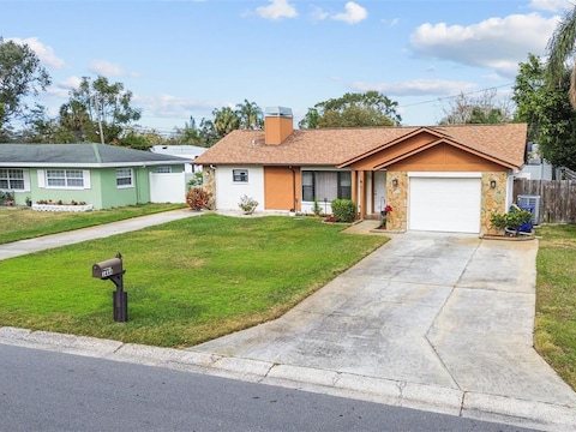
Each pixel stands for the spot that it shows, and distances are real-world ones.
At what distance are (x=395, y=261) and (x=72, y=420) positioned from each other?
28.7 ft

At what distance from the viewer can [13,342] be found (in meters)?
7.66

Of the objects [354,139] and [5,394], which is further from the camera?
[354,139]

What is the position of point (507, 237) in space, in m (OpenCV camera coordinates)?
(6.77, 0.65, 15.25)

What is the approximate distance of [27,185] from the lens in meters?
26.9

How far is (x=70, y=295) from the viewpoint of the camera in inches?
387

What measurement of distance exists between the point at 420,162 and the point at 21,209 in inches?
792

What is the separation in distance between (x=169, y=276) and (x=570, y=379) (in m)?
8.06

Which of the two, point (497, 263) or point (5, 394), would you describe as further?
point (497, 263)

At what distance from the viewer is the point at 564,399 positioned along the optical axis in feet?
17.1

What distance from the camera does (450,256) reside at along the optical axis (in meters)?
12.9

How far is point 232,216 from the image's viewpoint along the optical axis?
21771mm

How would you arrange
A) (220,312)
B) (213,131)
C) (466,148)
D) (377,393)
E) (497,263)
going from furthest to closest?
1. (213,131)
2. (466,148)
3. (497,263)
4. (220,312)
5. (377,393)

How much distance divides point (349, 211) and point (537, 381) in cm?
1344

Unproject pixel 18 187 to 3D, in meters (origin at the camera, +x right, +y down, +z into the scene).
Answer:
(-13.86, -1.46, 27.26)

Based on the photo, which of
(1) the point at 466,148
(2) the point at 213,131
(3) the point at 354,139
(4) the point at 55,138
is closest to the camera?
(1) the point at 466,148

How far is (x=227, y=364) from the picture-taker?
21.5ft

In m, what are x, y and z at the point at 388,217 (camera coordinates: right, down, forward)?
(3.42, 0.06, 17.10)

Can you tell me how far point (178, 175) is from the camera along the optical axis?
27.9 m

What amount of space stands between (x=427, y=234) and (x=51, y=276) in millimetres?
10916

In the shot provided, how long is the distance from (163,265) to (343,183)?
33.9ft

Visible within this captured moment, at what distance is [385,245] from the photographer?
1457cm

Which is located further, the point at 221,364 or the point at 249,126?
the point at 249,126
